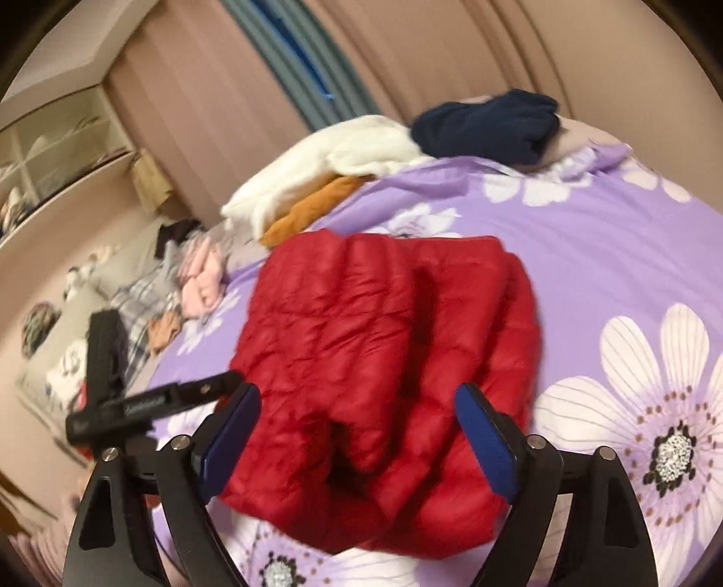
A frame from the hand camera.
Report the depth value at the spot at [429, 337]. I need it in mm.
around 176 mm

What's the length of the vector from the spot at [501, 362] to the spot at [429, 337] in mm?
around 50 mm

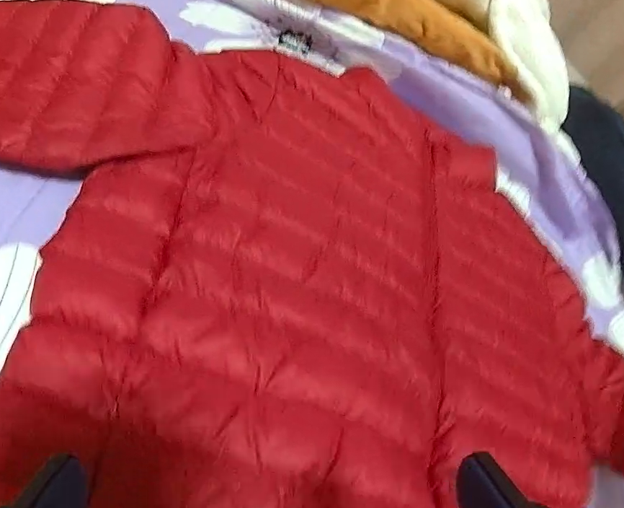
Report the depth value at the spot at [381, 159]. I need it in mm.
around 397 mm

What's the length of the vector from the spot at [381, 159] to the spot at [305, 504] in mm?
around 303 mm

